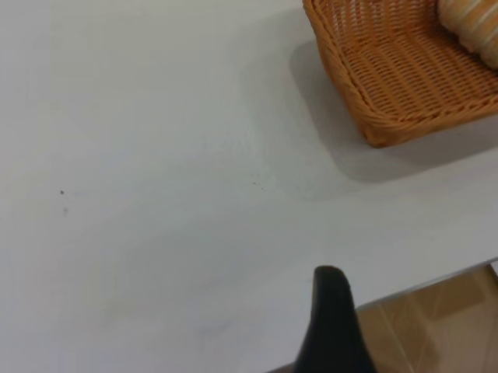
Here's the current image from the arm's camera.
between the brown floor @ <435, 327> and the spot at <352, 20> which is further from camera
The brown floor @ <435, 327>.
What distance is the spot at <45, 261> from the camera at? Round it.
43 centimeters.
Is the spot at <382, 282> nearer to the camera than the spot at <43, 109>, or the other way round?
The spot at <382, 282>.
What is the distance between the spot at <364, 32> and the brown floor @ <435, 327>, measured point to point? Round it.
87 centimeters.
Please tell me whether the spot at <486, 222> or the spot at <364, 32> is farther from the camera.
The spot at <364, 32>.
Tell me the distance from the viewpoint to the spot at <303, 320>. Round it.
10 centimeters.
